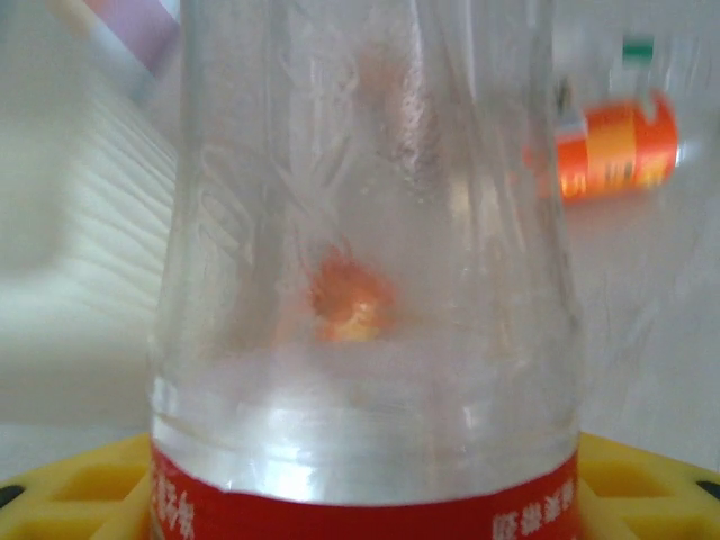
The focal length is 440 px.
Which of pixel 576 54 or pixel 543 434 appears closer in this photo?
pixel 543 434

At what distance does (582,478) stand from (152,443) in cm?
7.1

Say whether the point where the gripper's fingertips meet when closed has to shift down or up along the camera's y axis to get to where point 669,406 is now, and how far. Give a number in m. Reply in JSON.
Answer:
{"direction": "down", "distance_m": 0.043}

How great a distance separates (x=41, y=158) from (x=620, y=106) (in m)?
0.322

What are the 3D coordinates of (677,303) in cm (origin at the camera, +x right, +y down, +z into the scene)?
(20.3, 2.0, 27.3)

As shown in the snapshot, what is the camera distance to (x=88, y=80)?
219 millimetres

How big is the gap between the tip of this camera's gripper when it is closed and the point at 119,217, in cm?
19.8

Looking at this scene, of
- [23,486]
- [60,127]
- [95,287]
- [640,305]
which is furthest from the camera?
[640,305]

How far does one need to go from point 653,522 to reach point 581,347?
0.247 m

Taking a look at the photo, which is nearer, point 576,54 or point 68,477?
point 68,477

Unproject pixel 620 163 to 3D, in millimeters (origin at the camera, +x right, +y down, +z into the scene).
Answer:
(165, -67, 271)

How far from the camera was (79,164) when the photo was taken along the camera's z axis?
20.8cm

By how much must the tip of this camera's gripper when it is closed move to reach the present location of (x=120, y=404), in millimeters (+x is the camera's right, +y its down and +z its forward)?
(-157, 54, 200)

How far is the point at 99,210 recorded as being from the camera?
220mm

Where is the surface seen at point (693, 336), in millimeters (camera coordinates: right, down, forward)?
(205, 39, 263)

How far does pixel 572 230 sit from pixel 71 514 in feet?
1.070

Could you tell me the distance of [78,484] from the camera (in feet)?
0.212

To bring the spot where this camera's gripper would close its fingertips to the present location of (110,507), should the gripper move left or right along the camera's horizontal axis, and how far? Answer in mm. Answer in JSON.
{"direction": "left", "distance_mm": 33}

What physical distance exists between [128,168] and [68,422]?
0.569 feet

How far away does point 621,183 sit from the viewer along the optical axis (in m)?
0.284

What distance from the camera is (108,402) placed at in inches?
11.09

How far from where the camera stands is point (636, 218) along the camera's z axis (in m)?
0.302

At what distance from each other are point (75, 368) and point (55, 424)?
75mm

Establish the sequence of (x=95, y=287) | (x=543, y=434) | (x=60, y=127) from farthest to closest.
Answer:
(x=95, y=287) → (x=60, y=127) → (x=543, y=434)

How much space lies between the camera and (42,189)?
19.1 cm

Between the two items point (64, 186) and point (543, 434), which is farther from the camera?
point (64, 186)

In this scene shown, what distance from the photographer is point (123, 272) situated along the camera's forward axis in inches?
9.43
